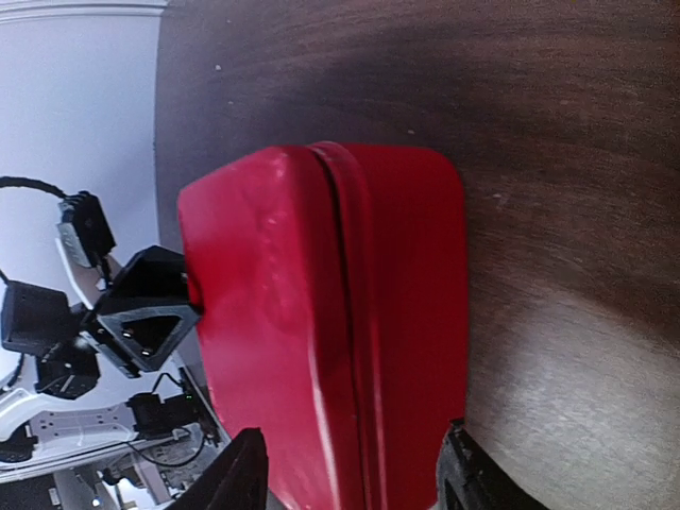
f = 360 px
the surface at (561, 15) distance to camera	8.9cm
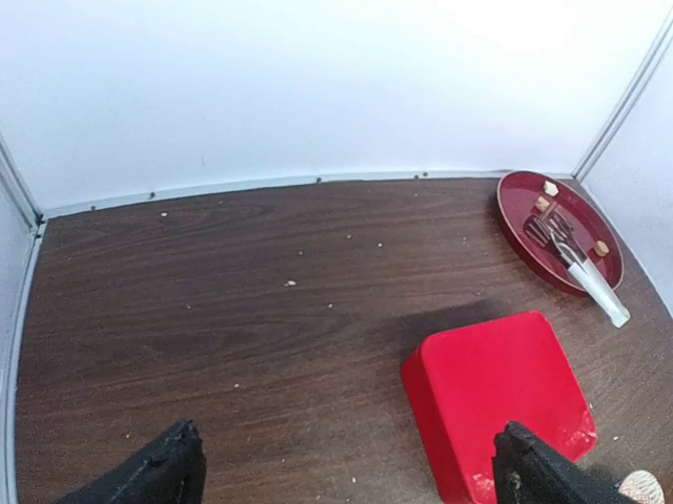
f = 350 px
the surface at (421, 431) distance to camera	33.5cm
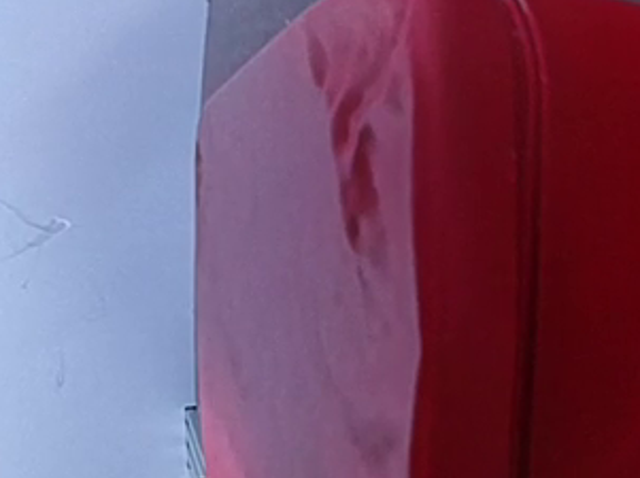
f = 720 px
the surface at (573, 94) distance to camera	8.2cm
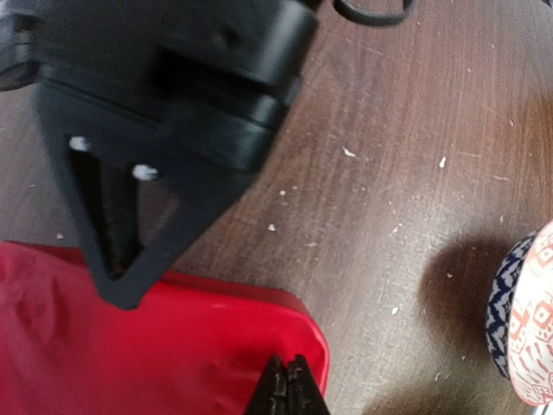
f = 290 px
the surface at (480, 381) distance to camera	15.6cm
